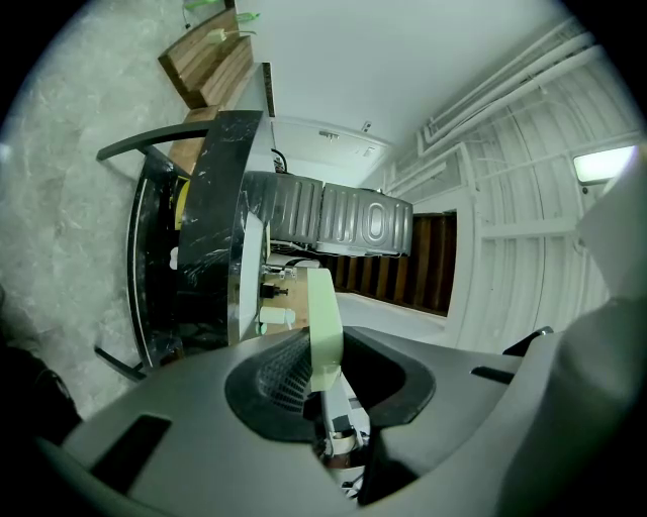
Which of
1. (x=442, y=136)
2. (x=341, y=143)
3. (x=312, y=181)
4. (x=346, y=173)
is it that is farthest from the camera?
(x=346, y=173)

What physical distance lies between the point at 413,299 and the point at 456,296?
23.16 inches

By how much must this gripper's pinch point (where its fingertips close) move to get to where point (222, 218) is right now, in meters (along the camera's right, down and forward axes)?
(-0.258, -0.142, 0.217)

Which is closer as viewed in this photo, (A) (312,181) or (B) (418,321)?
(A) (312,181)

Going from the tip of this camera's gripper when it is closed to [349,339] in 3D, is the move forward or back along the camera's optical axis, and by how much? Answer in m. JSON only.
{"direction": "back", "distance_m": 0.023}

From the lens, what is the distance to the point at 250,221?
0.467m

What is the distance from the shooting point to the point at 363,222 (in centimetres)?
123.1

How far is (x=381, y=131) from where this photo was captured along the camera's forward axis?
2.094 meters

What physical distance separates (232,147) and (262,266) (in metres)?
0.575

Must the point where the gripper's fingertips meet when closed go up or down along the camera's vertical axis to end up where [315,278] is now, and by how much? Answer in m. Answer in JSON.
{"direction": "up", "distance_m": 0.034}

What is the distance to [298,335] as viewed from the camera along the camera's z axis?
3.38 inches

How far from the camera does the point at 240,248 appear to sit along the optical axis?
397mm

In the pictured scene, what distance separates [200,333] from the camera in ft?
1.024

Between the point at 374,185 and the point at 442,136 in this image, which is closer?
the point at 442,136

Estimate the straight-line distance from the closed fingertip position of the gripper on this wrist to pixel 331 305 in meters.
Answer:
0.018

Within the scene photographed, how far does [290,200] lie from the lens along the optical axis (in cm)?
112.3

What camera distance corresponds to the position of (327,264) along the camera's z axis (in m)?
2.919

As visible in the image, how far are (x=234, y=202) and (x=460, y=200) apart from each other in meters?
2.167

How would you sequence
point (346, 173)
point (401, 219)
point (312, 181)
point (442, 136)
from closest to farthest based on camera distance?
point (312, 181), point (401, 219), point (442, 136), point (346, 173)

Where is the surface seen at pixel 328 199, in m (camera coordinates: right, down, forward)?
(0.020, -0.441, 1.172)

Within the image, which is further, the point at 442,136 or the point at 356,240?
the point at 442,136

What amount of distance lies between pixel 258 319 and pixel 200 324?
1.495 feet

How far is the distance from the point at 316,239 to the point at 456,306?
1.691m

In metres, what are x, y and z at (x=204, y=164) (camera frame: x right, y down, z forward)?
(-0.324, -0.244, 0.310)

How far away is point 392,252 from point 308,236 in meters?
0.778

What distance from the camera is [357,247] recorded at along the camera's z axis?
4.095ft

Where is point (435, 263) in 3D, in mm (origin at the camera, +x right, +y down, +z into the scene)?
(1445, 111, 1763)
